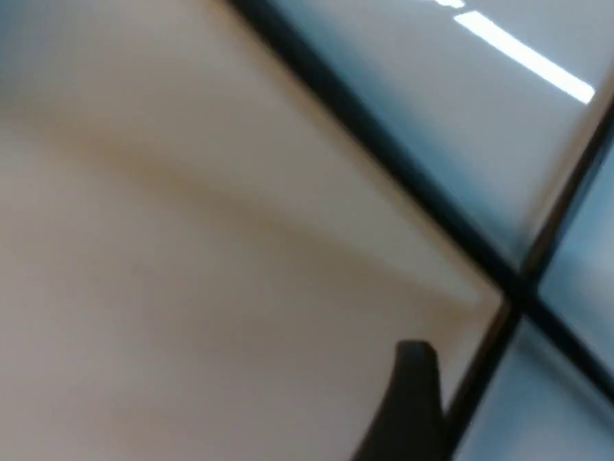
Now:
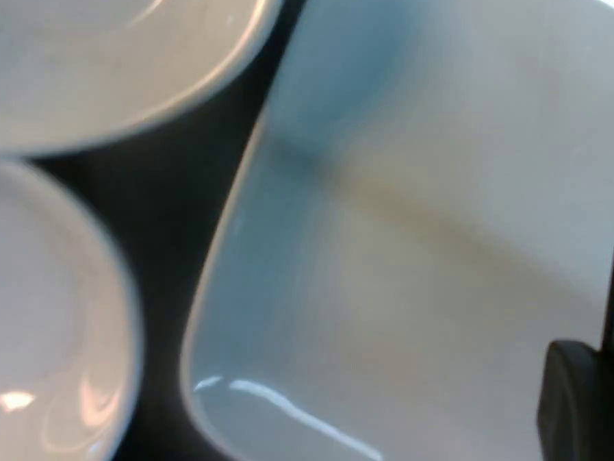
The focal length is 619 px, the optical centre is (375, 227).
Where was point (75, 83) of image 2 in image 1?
out of view
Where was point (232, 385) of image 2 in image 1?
out of view
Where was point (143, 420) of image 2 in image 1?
out of view
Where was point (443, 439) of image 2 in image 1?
out of view
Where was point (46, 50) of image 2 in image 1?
out of view
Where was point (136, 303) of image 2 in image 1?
out of view
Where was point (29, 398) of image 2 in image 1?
out of view
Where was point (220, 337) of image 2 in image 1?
out of view
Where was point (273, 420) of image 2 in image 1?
out of view
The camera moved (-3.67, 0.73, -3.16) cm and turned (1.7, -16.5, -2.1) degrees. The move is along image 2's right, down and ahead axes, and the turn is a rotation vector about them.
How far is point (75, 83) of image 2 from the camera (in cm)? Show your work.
In image 1: out of view, so can't triangulate
Estimated depth ~ 16.5 cm
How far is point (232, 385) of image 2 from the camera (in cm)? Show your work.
In image 1: out of view, so can't triangulate
Estimated depth ~ 19.5 cm
